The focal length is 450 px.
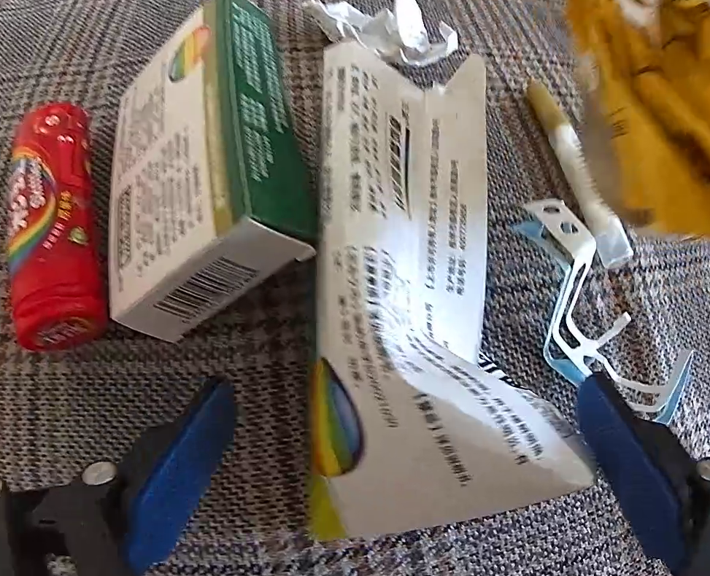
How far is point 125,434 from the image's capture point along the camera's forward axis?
4.94 inches

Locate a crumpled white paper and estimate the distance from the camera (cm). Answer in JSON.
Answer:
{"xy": [395, 27], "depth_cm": 17.6}

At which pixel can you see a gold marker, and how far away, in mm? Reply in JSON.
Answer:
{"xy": [569, 166], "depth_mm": 181}

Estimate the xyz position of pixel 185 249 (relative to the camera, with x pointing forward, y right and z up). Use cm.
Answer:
(10.1, -4.0, 0.8)

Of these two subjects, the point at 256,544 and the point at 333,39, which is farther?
the point at 333,39

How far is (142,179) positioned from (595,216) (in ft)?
0.568

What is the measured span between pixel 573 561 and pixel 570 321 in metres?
0.092

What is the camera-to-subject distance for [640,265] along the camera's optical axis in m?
0.172

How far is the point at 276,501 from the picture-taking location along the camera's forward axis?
0.125 m

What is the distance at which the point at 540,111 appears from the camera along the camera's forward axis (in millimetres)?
193

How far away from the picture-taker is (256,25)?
0.127 metres

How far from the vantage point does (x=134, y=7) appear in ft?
0.650

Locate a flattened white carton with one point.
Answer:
[402, 254]

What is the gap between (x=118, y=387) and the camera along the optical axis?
0.427 ft

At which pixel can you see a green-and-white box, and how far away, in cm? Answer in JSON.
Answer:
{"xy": [205, 181], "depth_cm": 10.1}

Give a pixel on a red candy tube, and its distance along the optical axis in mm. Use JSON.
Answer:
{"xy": [52, 230], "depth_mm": 120}

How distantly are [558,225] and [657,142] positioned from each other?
3.08 inches

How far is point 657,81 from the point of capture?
0.079 meters

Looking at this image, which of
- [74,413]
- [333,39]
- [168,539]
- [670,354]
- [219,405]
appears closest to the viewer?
[168,539]

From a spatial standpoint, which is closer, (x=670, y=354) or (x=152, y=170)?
(x=152, y=170)

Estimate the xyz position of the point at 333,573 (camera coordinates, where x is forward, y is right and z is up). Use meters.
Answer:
(0.118, -0.009, -0.087)

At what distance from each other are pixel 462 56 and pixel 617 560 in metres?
0.245
